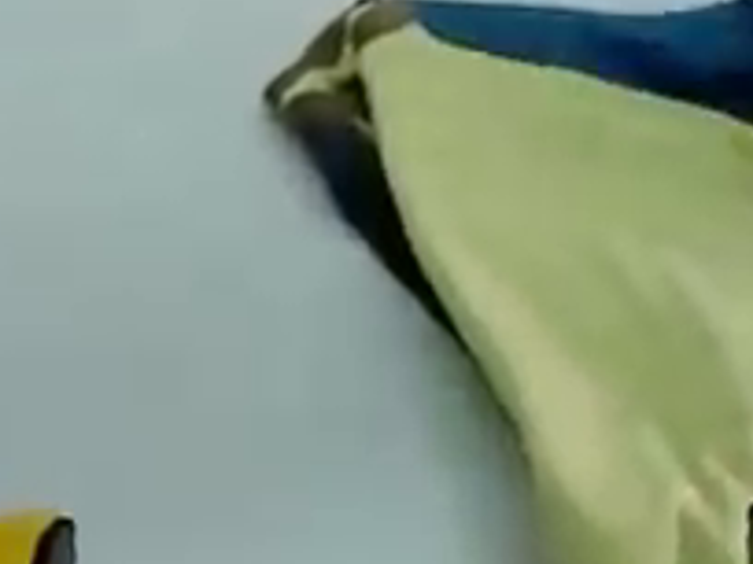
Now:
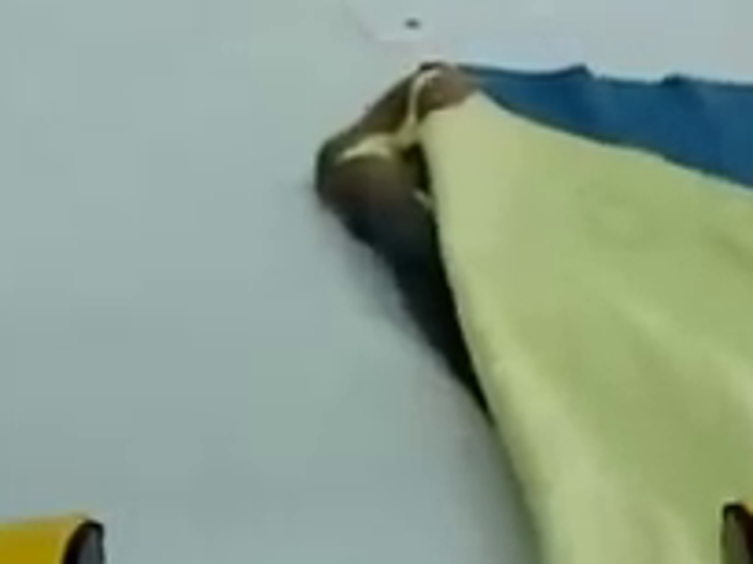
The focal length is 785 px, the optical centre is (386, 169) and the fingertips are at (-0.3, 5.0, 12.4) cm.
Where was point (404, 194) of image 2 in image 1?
[346, 124]
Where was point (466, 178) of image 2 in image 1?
[406, 105]
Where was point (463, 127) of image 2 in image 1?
[398, 56]
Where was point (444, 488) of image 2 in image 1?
[404, 402]
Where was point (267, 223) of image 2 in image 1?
[234, 160]
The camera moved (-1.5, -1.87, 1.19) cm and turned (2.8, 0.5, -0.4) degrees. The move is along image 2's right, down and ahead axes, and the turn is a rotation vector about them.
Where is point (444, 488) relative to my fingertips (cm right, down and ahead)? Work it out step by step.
Match in image 1: (404, 402)
Lens distortion: too large to triangulate
Estimated depth ≈ 22.7 cm
Right of the camera ≈ 1.8 cm
Down from the camera ≈ 9.8 cm
From the fingertips = (right, down, depth) - fingertips = (1.8, 9.8, 22.7) - (-0.3, 5.0, 12.4) = (2.1, 4.8, 10.3) cm
If I closed now, would that point be between the fingertips? no
